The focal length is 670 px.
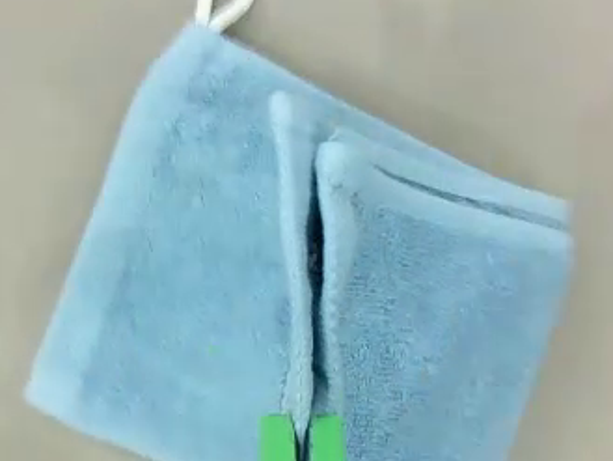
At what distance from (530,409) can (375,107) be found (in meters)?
0.149

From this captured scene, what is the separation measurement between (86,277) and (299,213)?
0.097 meters

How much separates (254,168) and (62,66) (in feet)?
0.311

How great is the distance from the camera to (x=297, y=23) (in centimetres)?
26.9

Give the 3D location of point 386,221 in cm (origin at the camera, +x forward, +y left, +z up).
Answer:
(26.9, -3.2, 0.4)

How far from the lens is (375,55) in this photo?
0.885ft

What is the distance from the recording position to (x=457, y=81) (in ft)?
0.888

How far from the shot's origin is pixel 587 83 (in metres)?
0.270

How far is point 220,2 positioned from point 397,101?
0.083 m

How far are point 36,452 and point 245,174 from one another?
0.165 metres

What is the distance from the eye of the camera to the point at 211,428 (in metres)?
0.288

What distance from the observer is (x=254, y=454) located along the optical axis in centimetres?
28.9

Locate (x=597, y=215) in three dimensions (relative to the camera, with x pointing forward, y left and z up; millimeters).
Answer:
(276, -126, 8)

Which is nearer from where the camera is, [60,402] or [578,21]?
[578,21]

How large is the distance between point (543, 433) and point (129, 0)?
264mm

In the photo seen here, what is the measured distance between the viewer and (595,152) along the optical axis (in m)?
0.273

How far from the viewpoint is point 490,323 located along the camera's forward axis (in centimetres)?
27.8

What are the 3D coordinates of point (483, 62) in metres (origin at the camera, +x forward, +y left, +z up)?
(0.270, -0.074, 0.070)

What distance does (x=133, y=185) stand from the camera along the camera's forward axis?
275mm
